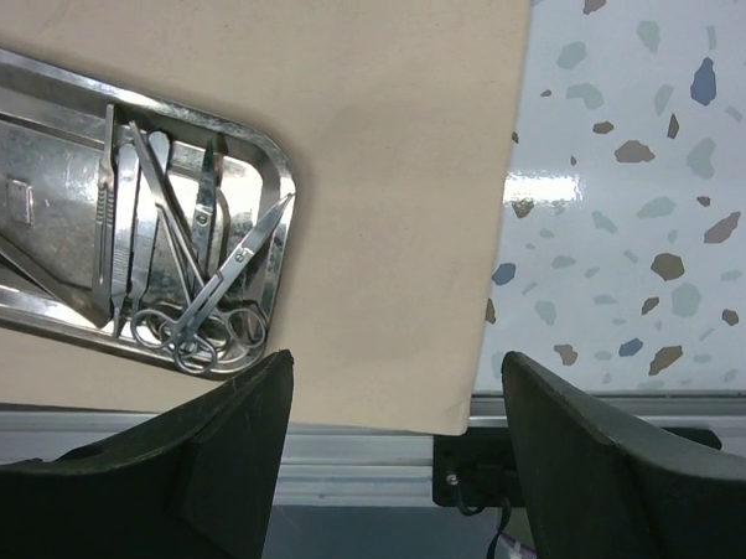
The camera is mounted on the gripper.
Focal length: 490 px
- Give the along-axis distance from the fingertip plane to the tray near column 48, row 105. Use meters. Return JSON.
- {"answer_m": 0.156}
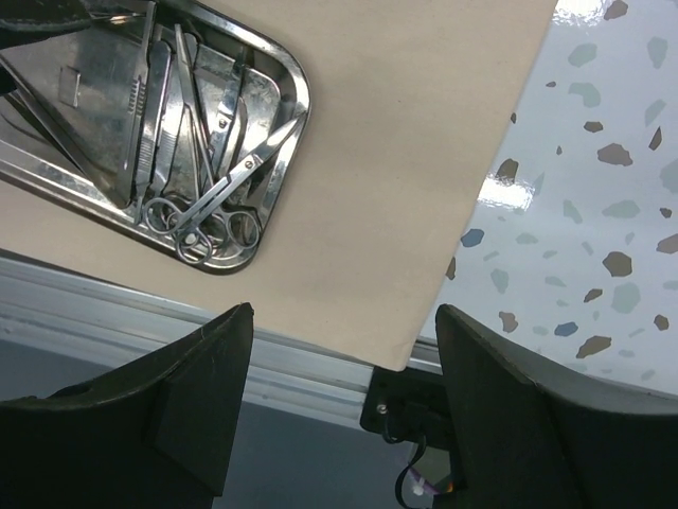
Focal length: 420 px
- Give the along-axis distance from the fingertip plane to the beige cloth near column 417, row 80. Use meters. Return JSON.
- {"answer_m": 0.152}
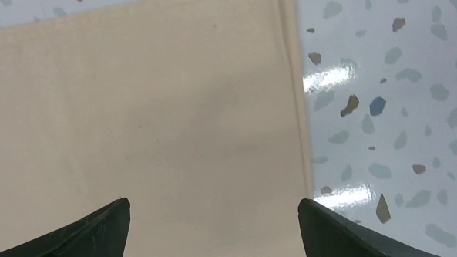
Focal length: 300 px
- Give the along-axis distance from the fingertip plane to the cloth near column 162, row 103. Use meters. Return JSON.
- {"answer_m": 0.130}
